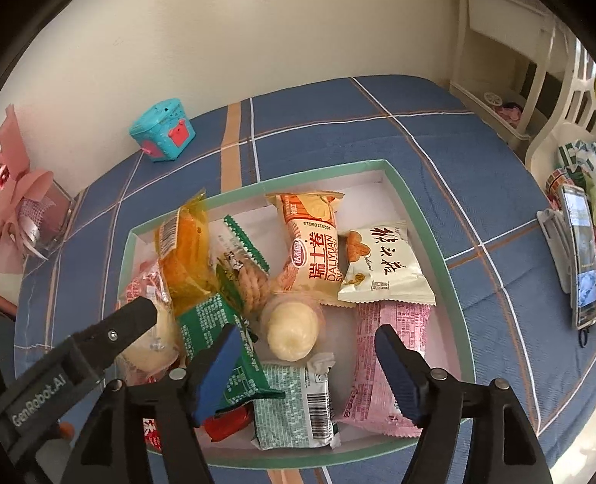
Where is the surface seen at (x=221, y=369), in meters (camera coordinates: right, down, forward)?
(-0.031, 0.050, 0.080)

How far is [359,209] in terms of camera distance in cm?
21.8

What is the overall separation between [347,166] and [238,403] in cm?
21.3

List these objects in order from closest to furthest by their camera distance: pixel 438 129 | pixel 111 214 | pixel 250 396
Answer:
pixel 250 396 < pixel 438 129 < pixel 111 214

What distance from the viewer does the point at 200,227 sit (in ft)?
0.667

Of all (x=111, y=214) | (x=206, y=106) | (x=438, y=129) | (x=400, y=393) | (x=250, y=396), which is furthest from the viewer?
(x=206, y=106)

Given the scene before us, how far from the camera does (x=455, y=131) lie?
268 mm

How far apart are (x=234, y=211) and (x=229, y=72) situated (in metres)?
0.308

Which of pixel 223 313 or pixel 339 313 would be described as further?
pixel 339 313

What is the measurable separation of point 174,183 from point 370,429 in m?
0.349

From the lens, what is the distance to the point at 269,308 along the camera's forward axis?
162 millimetres

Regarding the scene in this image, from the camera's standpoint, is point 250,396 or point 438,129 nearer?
point 250,396

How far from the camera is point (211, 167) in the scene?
0.290 m

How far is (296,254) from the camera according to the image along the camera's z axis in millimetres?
156

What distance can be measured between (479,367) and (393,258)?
124 mm

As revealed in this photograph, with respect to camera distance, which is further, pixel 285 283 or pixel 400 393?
pixel 285 283

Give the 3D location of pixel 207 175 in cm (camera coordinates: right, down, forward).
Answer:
(-11.7, -8.8, 28.3)

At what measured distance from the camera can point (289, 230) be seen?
0.559ft

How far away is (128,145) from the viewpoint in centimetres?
38.3

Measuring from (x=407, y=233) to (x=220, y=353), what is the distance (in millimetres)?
181

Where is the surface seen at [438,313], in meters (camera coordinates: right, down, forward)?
(0.111, 0.055, 0.156)

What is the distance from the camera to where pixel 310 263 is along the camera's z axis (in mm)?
156

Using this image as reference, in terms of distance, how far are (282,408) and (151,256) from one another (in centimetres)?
21.9
